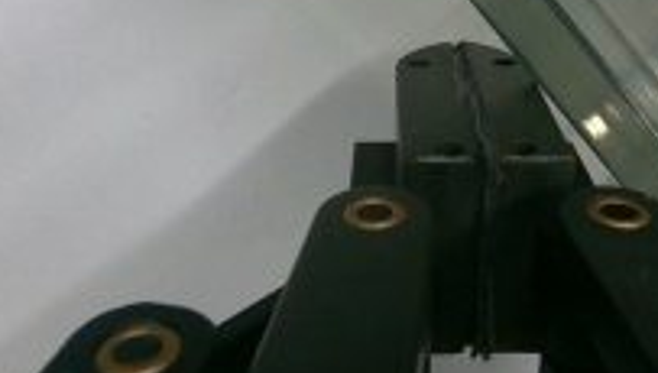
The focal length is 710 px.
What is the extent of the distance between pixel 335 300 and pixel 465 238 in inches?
1.01

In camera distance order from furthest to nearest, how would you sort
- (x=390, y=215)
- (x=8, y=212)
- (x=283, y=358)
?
(x=8, y=212) > (x=390, y=215) > (x=283, y=358)

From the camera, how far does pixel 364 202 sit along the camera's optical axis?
0.263 feet

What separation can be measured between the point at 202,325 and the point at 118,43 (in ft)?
0.187

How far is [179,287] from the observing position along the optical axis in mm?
99

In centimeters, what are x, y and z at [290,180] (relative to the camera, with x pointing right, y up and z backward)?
(-0.5, 0.1, -10.5)

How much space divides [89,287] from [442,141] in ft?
0.166

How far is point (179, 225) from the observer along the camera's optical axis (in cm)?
10.1

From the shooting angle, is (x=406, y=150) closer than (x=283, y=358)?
No

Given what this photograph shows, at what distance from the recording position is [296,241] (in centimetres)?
10.3

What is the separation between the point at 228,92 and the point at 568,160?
52mm

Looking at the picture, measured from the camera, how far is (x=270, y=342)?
6.1 centimetres

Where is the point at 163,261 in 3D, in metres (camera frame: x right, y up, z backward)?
(-0.022, -0.010, -0.100)

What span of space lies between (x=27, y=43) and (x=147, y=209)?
0.031m

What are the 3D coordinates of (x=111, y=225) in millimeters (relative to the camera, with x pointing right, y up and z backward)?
(-29, -5, -101)

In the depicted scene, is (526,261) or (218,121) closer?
(526,261)

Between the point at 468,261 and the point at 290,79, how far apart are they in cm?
4.1

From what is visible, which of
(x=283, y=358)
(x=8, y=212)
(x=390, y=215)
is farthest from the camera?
(x=8, y=212)

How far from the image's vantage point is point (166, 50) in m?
0.108

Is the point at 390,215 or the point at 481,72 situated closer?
the point at 390,215

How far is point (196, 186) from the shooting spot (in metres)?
0.103

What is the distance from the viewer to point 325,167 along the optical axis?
106 millimetres

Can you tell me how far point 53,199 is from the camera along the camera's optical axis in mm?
101
